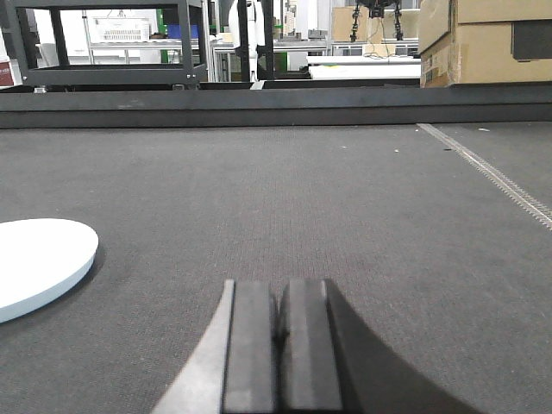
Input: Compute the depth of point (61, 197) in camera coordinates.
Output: Roughly 0.592 metres.
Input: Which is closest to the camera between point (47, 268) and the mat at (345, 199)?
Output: Should be point (47, 268).
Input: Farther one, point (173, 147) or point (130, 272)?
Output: Looks like point (173, 147).
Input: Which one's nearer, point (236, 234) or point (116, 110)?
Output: Closer: point (236, 234)
